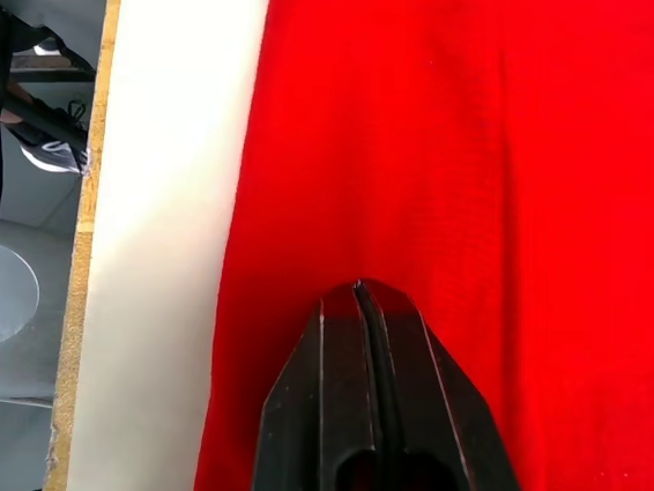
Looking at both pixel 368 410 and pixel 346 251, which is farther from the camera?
pixel 346 251

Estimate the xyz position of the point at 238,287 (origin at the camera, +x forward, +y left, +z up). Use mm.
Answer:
(94, 18, -9)

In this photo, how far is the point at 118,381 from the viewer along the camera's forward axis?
0.092m

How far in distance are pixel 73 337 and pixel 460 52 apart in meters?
0.109

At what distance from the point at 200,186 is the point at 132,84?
33 mm

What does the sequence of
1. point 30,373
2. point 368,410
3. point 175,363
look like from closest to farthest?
1. point 368,410
2. point 175,363
3. point 30,373

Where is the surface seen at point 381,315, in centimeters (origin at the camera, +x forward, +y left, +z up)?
(7.6, -0.9, -1.2)

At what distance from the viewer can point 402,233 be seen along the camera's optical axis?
9.7 cm

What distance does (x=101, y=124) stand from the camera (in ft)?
0.354

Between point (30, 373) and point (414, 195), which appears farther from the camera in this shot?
point (30, 373)

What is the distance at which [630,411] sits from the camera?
0.093m

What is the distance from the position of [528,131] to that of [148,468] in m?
0.110

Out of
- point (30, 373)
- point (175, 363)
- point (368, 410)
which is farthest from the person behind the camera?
point (30, 373)

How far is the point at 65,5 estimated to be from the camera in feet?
0.950

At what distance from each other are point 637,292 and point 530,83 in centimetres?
5.5

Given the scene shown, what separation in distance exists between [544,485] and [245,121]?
3.88 inches

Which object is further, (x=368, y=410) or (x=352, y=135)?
(x=352, y=135)

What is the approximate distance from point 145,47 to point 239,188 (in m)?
0.046

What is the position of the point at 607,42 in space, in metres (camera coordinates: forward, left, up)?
(0.118, -0.074, 0.054)

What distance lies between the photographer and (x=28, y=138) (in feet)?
2.626

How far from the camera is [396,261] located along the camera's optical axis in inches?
3.74

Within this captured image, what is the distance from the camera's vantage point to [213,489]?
83 millimetres

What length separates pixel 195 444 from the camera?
89 millimetres
